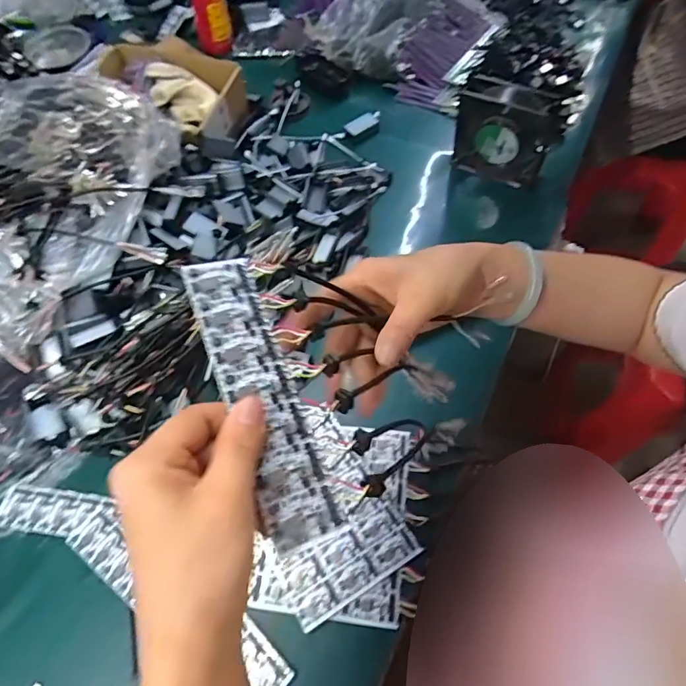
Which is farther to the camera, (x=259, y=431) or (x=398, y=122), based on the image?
(x=398, y=122)

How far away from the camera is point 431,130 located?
735mm

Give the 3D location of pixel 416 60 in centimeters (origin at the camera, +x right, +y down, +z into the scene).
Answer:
(11.9, -45.6, 75.7)

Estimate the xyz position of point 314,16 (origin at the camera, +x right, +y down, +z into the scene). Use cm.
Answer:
(-4.9, -57.6, 82.8)

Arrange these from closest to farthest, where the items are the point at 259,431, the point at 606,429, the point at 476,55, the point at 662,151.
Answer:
the point at 259,431
the point at 476,55
the point at 606,429
the point at 662,151

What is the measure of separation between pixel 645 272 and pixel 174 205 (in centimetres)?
52.1

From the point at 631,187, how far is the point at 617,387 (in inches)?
21.08

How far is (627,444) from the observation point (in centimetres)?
81.2

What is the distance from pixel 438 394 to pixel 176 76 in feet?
2.110

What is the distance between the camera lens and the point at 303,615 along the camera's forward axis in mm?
398

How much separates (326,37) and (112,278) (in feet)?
1.845

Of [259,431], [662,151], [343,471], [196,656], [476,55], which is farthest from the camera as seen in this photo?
[662,151]

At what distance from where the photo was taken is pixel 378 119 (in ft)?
2.369

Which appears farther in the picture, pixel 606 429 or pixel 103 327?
pixel 606 429

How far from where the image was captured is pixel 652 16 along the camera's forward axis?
2.841 feet

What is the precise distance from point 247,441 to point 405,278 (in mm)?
158

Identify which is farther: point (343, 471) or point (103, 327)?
point (103, 327)

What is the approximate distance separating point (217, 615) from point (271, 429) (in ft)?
0.292

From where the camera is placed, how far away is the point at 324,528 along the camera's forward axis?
23.8cm

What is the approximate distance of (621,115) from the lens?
918 millimetres

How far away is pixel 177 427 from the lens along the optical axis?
0.229 metres

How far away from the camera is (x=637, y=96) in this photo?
35.74 inches

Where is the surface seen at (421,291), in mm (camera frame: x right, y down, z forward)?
(53, -35, 320)
